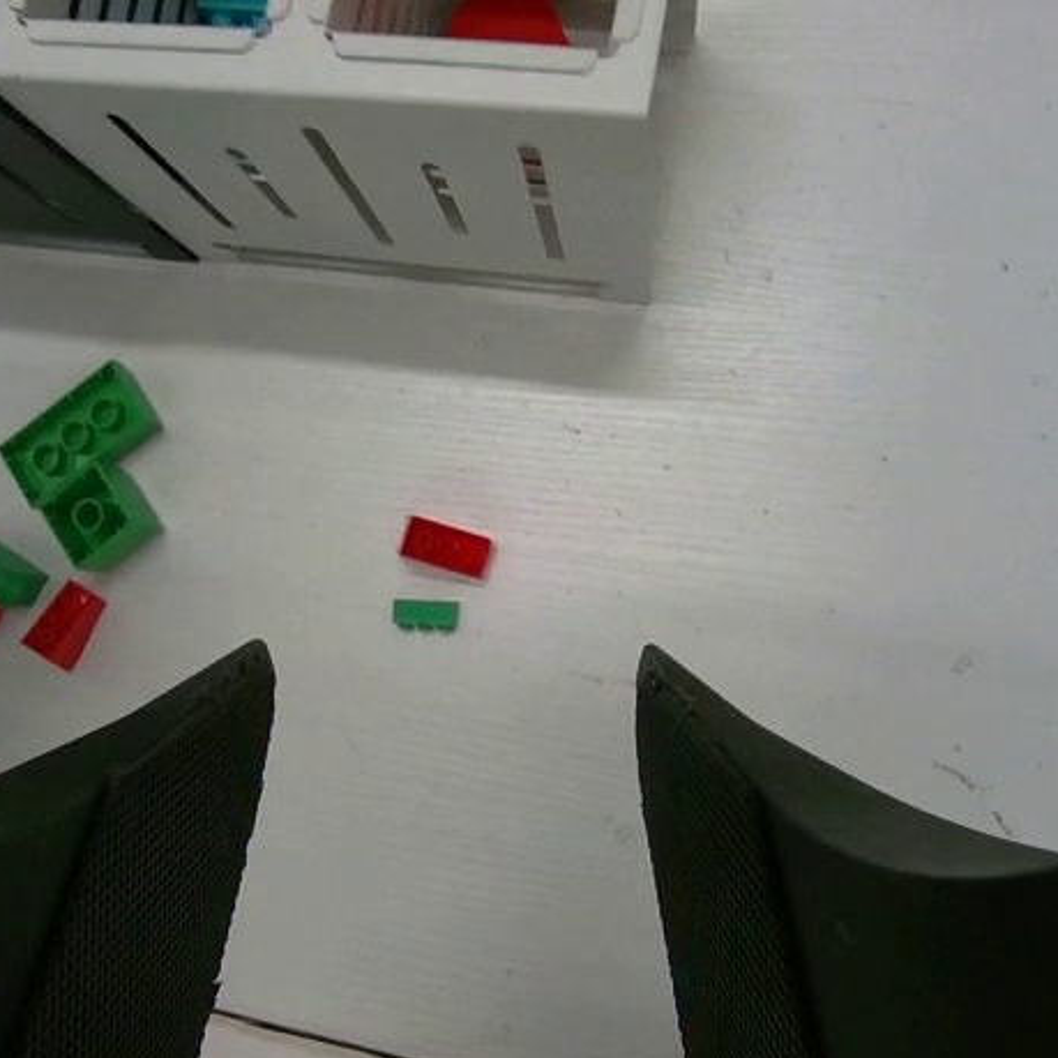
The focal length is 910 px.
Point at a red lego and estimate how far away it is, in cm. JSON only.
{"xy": [61, 632], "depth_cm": 36.4}
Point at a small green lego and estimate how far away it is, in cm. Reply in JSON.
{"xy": [10, 577], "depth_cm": 37.2}
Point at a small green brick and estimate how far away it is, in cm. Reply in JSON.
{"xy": [107, 416], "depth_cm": 37.5}
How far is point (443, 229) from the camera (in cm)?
30.5
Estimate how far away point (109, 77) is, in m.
0.243
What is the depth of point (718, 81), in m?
0.344
